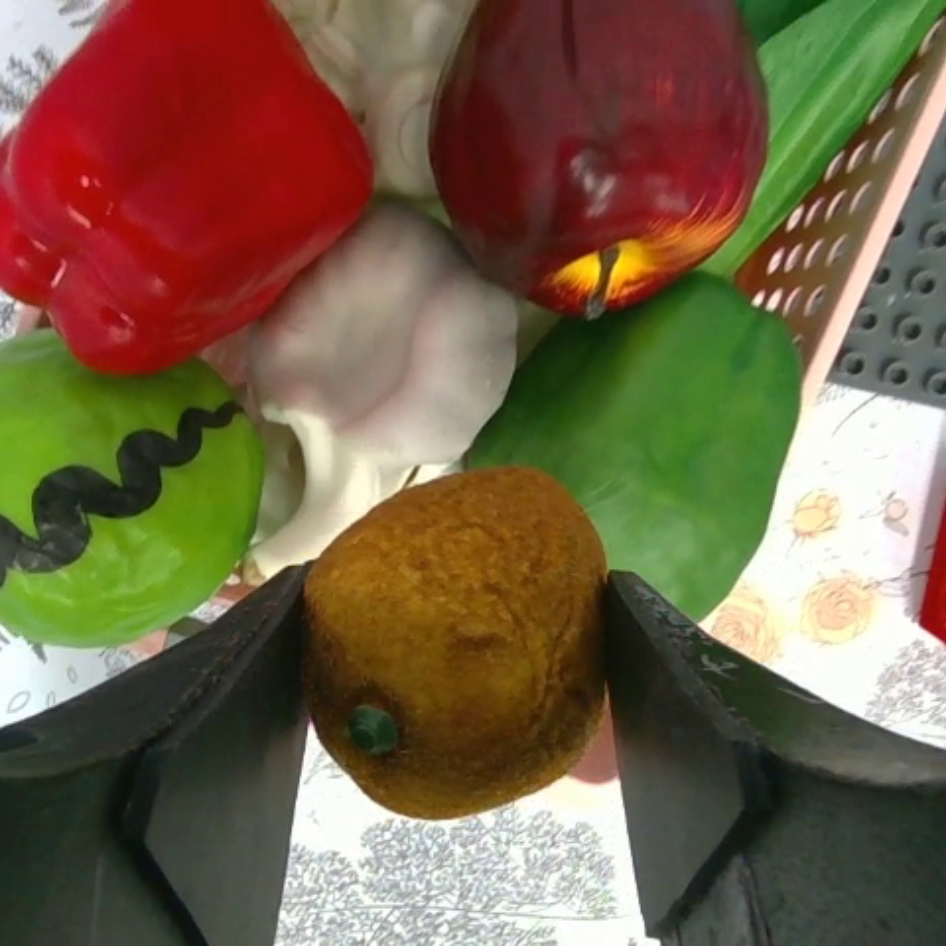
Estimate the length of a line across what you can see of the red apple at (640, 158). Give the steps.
Real size ≈ 7.1 cm
Edges: (430, 158), (763, 158)
Size in pixels = 763 - 430 = 333 px
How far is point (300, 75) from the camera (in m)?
0.186
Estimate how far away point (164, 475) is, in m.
0.190
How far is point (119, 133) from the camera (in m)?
0.153
